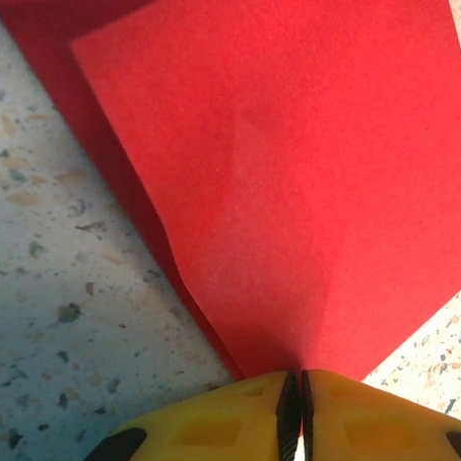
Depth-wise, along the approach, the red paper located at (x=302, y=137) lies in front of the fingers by 0.018 m.
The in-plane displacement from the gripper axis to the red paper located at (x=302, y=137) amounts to 0.001 m to the right and 0.055 m up.
